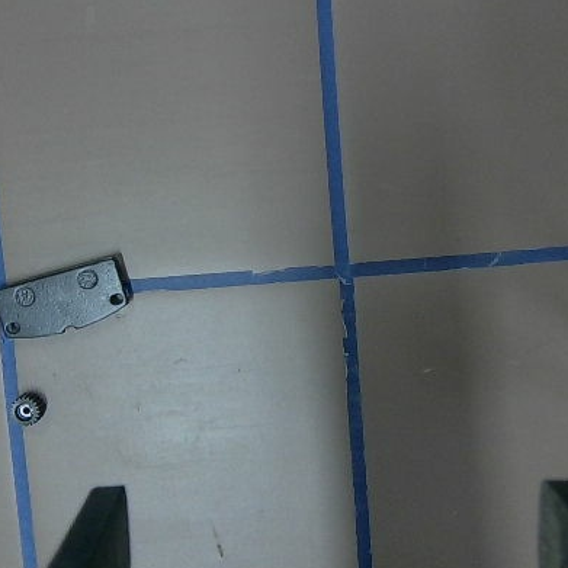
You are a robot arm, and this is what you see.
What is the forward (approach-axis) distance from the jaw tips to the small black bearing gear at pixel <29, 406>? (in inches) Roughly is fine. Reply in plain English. Only counting the approach direction, the small black bearing gear at pixel <29, 406> is forward of the fingertip plane by 12 inches.
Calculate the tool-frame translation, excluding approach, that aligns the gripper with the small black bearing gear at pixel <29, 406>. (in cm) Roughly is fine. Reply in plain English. In the end effector's frame, pointing the fingers straight at the small black bearing gear at pixel <29, 406> calls for a shift of 18 centimetres to the left and 8 centimetres down.
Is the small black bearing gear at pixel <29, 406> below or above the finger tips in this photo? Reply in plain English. In the photo, the small black bearing gear at pixel <29, 406> is above the finger tips.
